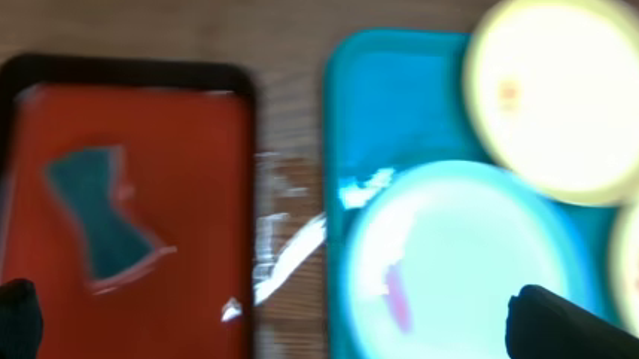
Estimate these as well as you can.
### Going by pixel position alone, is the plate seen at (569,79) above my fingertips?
yes

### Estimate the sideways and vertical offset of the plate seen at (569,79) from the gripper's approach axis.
right 25.7 centimeters, then down 6.9 centimeters

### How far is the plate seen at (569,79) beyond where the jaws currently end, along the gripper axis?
32.9 centimeters

